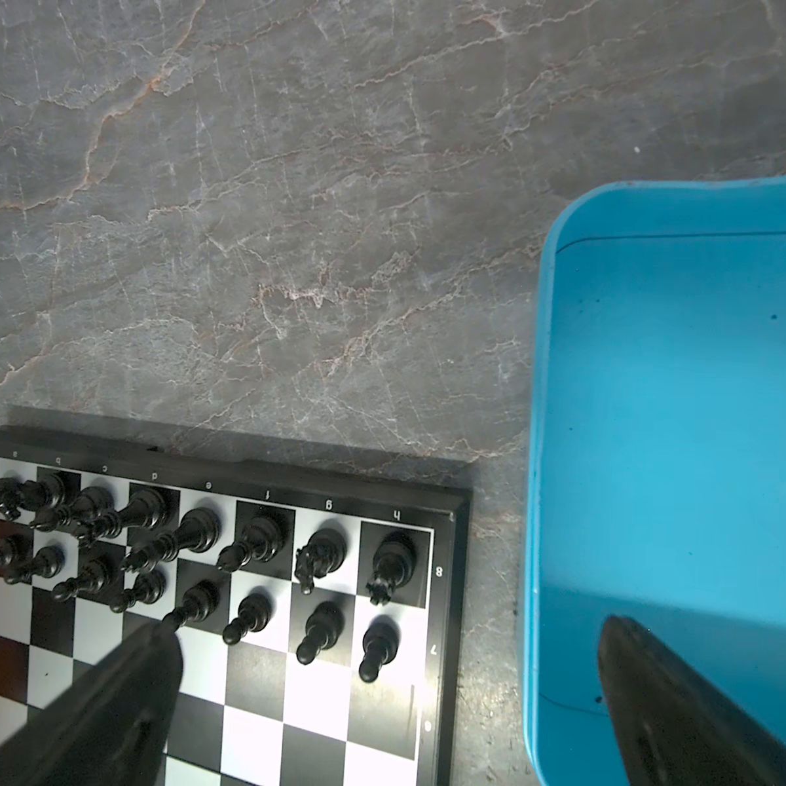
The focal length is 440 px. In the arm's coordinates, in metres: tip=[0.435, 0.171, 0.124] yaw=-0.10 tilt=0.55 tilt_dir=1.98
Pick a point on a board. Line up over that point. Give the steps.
Board: at (277, 722)
Where the gripper would land: (448, 522)
Offset right in the picture ≈ -0.080 m
Offset up in the picture ≈ -0.094 m
Picture right, in the arm's axes = (cos(yaw), sin(yaw)) = (cos(-0.10), sin(-0.10)) = (0.995, -0.100)
Picture up, in the arm's axes = (-sin(yaw), cos(yaw)) = (0.100, 0.995)
Move = offset right · picture right + offset up · picture up = -0.080 · (0.995, -0.100) + (-0.094) · (0.100, 0.995) = (-0.089, -0.086) m
New position = tip + move = (0.435, 0.171) + (-0.089, -0.086) = (0.346, 0.085) m
Length of the move = √((-0.089)² + (-0.086)²) = 0.124 m
Lined up to begin with (within 0.02 m)? 0.124 ≥ 0.02, so no
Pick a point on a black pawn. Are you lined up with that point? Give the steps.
Black pawn: at (325, 623)
Where the gripper would land: (448, 522)
Offset right in the picture ≈ -0.053 m
Offset up in the picture ≈ -0.044 m
Picture right, in the arm's axes = (cos(yaw), sin(yaw)) = (cos(-0.10), sin(-0.10)) = (0.995, -0.100)
Picture up, in the arm's axes = (-sin(yaw), cos(yaw)) = (0.100, 0.995)
Move = offset right · picture right + offset up · picture up = -0.053 · (0.995, -0.100) + (-0.044) · (0.100, 0.995) = (-0.057, -0.038) m
New position = tip + move = (0.435, 0.171) + (-0.057, -0.038) = (0.378, 0.133) m
Length of the move = √((-0.057)² + (-0.038)²) = 0.069 m
Lined up (within 0.02 m)? 0.069 ≥ 0.02, so no
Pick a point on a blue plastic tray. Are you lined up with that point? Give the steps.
Blue plastic tray: at (779, 467)
Where the gripper would land: (448, 522)
Offset right in the picture ≈ 0.123 m
Offset up in the picture ≈ 0.024 m
Picture right, in the arm's axes = (cos(yaw), sin(yaw)) = (cos(-0.10), sin(-0.10)) = (0.995, -0.100)
Picture up, in the arm's axes = (-sin(yaw), cos(yaw)) = (0.100, 0.995)
Move = offset right · picture right + offset up · picture up = 0.123 · (0.995, -0.100) + 0.024 · (0.100, 0.995) = (0.125, 0.012) m
New position = tip + move = (0.435, 0.171) + (0.125, 0.012) = (0.560, 0.183) m
Length of the move = √(0.125² + 0.012²) = 0.126 m
Lined up (within 0.02 m)? 0.126 ≥ 0.02, so no
